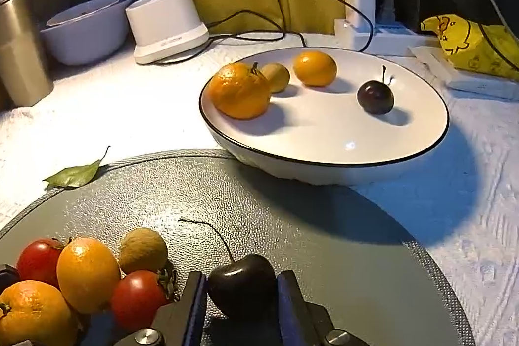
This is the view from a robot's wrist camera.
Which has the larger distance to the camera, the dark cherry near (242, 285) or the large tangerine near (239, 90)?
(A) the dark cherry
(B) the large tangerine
(B)
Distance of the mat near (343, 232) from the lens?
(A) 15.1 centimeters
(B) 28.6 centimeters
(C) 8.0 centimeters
(A)
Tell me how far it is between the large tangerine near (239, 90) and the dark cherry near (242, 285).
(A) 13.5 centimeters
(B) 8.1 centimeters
(A)
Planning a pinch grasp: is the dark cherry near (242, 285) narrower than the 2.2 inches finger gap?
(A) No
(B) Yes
(B)
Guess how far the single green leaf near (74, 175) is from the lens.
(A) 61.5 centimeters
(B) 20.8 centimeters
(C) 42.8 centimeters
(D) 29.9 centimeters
(B)
